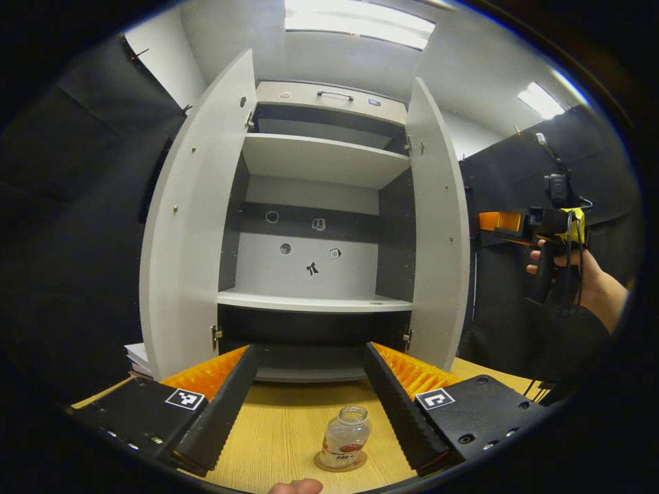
Please determine whether the spot at column 344, row 309 is closer to the camera than the spot at column 372, row 202. Answer: Yes
If I'm looking through this camera, how far away is the spot at column 454, row 304 in centimetres? Round it. Write numbers in words. Answer: Thirty-five centimetres
What's the range from the camera to the spot at column 193, row 317 in centimetres? Round it. Write numbers in words. Answer: Twenty-six centimetres
